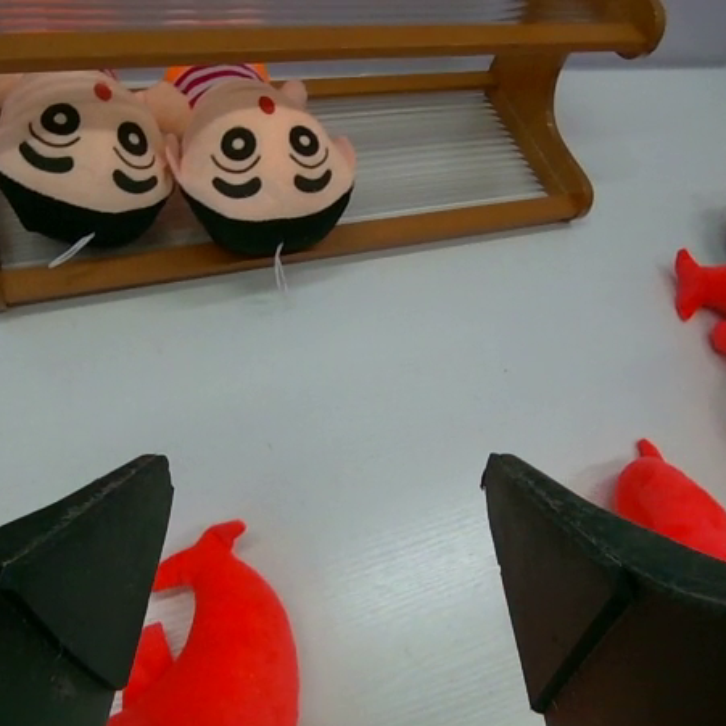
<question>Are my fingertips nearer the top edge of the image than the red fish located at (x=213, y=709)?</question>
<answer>yes</answer>
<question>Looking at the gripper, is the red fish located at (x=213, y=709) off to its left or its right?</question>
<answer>left</answer>
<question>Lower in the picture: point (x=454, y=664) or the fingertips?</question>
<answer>point (x=454, y=664)</answer>
